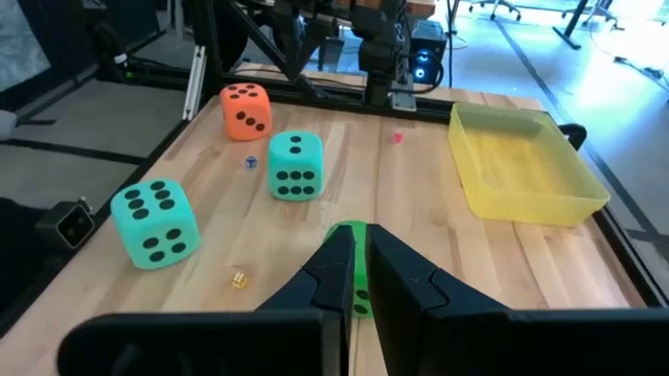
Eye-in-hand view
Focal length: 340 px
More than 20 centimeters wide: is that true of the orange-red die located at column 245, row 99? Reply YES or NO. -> NO.
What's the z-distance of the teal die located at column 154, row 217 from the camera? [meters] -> 0.378 meters.
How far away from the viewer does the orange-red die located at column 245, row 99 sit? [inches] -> 23.2 inches.
